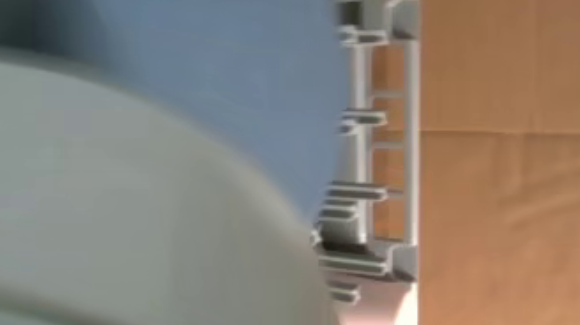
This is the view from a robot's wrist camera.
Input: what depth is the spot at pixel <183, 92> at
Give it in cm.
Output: 18 centimeters
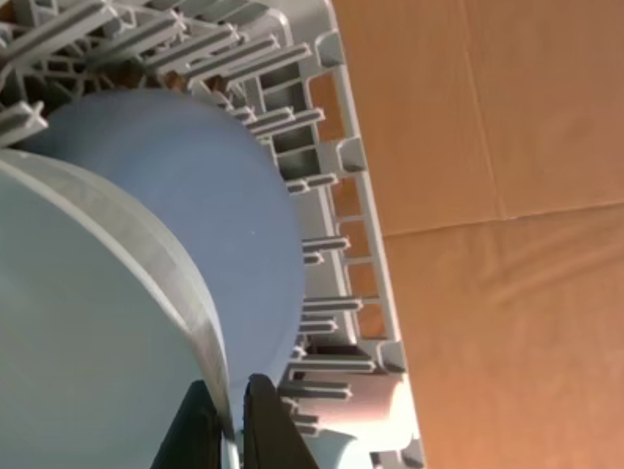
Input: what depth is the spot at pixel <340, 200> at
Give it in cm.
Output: 48 centimeters
